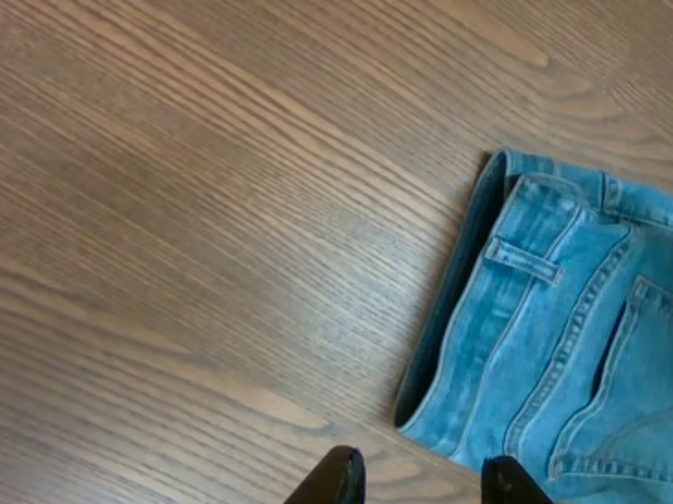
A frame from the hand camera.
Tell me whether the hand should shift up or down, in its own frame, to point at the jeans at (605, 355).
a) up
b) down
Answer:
b
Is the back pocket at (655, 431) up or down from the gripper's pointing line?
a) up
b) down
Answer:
b
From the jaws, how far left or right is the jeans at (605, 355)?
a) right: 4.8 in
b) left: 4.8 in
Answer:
a
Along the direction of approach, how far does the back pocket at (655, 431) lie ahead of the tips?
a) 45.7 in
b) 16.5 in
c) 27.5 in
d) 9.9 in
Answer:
d
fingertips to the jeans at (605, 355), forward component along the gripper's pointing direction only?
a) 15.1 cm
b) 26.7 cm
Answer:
b
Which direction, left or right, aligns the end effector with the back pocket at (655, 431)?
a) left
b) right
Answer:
b
